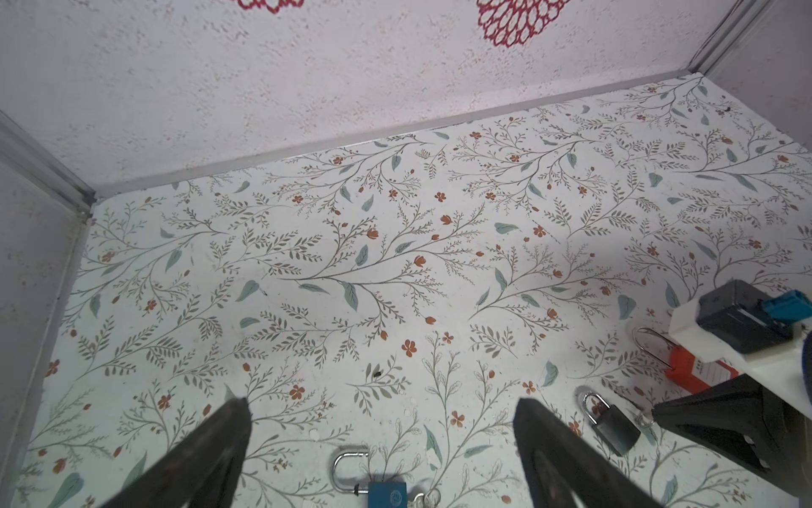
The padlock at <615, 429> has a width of 3.3 cm.
